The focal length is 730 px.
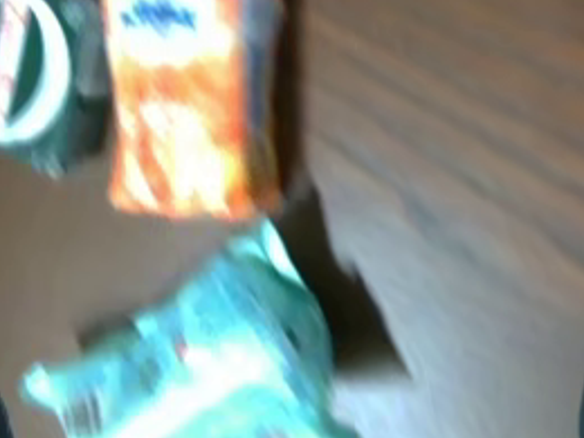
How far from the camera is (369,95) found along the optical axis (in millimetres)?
233

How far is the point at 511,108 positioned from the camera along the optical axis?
218 mm

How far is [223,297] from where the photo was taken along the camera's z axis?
0.767 ft

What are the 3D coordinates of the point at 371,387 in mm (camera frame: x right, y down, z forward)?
(27, 57, 251)

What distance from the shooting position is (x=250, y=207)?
0.753 feet

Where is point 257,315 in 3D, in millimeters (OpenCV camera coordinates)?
(-11, 30, 229)

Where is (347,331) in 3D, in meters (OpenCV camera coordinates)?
(0.018, 0.038, 0.251)

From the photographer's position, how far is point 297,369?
0.733 feet

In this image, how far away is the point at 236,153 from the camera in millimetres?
221

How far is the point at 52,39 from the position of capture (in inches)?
9.62

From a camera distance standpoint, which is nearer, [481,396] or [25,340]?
[481,396]

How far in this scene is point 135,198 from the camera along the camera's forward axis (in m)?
0.237

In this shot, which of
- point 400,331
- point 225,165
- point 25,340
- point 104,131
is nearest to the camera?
point 225,165

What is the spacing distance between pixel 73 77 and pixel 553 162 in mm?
158

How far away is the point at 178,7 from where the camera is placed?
0.717 feet

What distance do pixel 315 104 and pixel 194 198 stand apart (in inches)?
2.02

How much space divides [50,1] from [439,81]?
5.25 inches

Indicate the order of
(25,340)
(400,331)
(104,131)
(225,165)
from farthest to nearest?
(25,340), (104,131), (400,331), (225,165)

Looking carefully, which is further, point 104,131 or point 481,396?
point 104,131

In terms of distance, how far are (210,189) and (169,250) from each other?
0.055m

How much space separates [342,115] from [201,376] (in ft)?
0.309

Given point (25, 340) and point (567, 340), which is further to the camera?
point (25, 340)

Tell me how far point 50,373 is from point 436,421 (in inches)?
5.44
